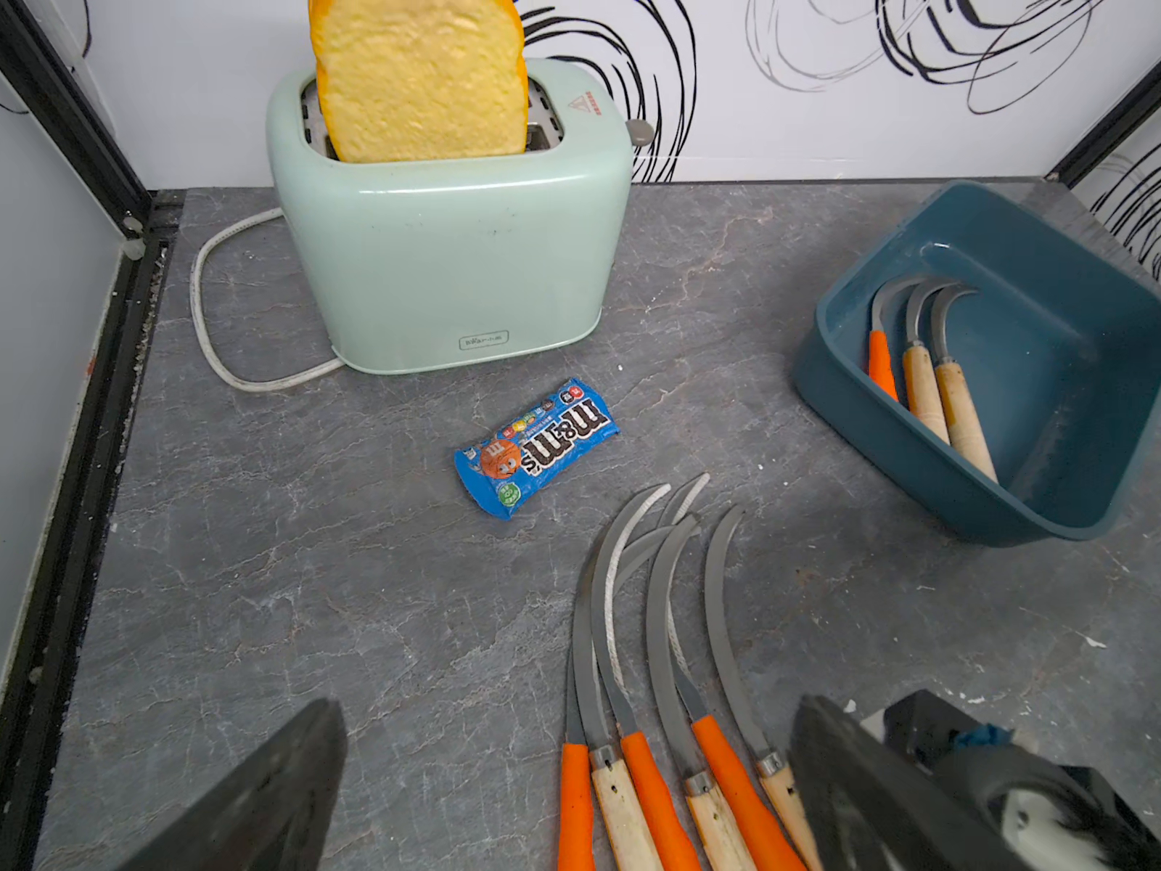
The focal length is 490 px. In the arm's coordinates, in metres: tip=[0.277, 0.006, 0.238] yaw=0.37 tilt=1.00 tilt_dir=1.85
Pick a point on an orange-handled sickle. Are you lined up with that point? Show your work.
Orange-handled sickle: pixel (766, 842)
Spot straight below the gripper: (515, 733)
Offset right in the picture ≈ 0.142 m
Offset up in the picture ≈ -0.051 m
Picture right, in the arm's axes = (cos(yaw), sin(yaw)) = (cos(0.37), sin(0.37)) = (0.932, 0.362)
Picture up, in the arm's axes = (-sin(yaw), cos(yaw)) = (-0.362, 0.932)
Move = offset right * picture right + offset up * picture up = 0.142 * (0.932, 0.362) + (-0.051) * (-0.362, 0.932) = (0.151, 0.004) m
Target = tip + move = (0.277, 0.006) + (0.151, 0.004) = (0.428, 0.010) m
Length of the move = sqrt(0.151^2 + 0.004^2) = 0.151 m
Lined up (within 0.02 m)? 0.151 >= 0.02, so no
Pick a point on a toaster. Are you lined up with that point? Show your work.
Toaster: pixel (456, 258)
Spot straight below the gripper: (515, 733)
Offset right in the picture ≈ -0.054 m
Offset up in the picture ≈ 0.241 m
Picture right, in the arm's axes = (cos(yaw), sin(yaw)) = (cos(0.37), sin(0.37)) = (0.932, 0.362)
Picture up, in the arm's axes = (-sin(yaw), cos(yaw)) = (-0.362, 0.932)
Move = offset right * picture right + offset up * picture up = -0.054 * (0.932, 0.362) + 0.241 * (-0.362, 0.932) = (-0.138, 0.205) m
Target = tip + move = (0.277, 0.006) + (-0.138, 0.205) = (0.139, 0.211) m
Length of the move = sqrt((-0.138)^2 + 0.205^2) = 0.247 m
Lined up (within 0.02 m)? 0.247 >= 0.02, so no
